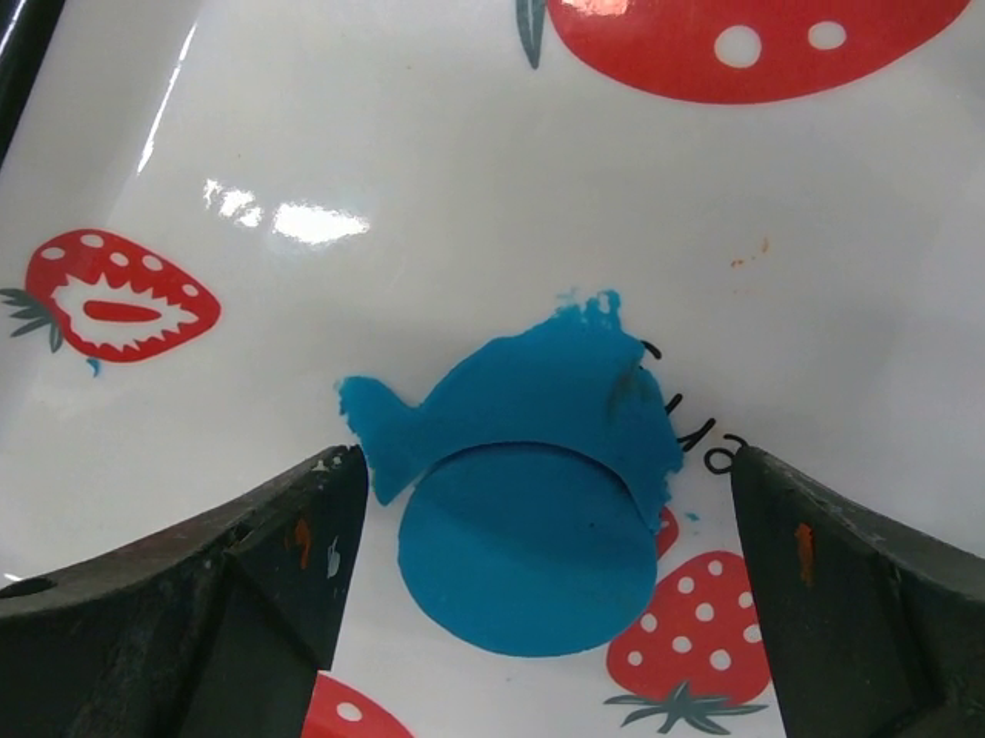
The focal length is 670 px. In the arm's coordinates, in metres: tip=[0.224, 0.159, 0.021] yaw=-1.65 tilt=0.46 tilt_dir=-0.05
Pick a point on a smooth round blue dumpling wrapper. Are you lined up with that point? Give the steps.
Smooth round blue dumpling wrapper: at (525, 541)
Going straight down, the gripper lands at: (543, 454)
Offset right in the picture ≈ -0.004 m
Offset up in the picture ≈ -0.023 m
Picture right, in the arm's axes = (cos(yaw), sin(yaw)) = (cos(-1.65), sin(-1.65)) = (-0.079, -0.997)
Picture up, in the arm's axes = (-sin(yaw), cos(yaw)) = (0.997, -0.079)
Move = offset right * picture right + offset up * picture up = -0.004 * (-0.079, -0.997) + (-0.023) * (0.997, -0.079) = (-0.023, 0.006) m
New position = tip + move = (0.224, 0.159) + (-0.023, 0.006) = (0.201, 0.165) m
Distance to move = sqrt((-0.023)^2 + 0.006^2) = 0.024 m
Lined up (within 0.02 m)? 0.024 >= 0.02, so no
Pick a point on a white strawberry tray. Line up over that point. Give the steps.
White strawberry tray: at (322, 188)
Going straight down, the gripper lands at: (543, 454)
Offset right in the picture ≈ -0.045 m
Offset up in the picture ≈ 0.059 m
Picture right, in the arm's axes = (cos(yaw), sin(yaw)) = (cos(-1.65), sin(-1.65)) = (-0.079, -0.997)
Picture up, in the arm's axes = (-sin(yaw), cos(yaw)) = (0.997, -0.079)
Move = offset right * picture right + offset up * picture up = -0.045 * (-0.079, -0.997) + 0.059 * (0.997, -0.079) = (0.062, 0.040) m
New position = tip + move = (0.224, 0.159) + (0.062, 0.040) = (0.286, 0.199) m
Distance to move = sqrt(0.062^2 + 0.040^2) = 0.074 m
Lined up already (within 0.02 m)? 0.074 >= 0.02, so no
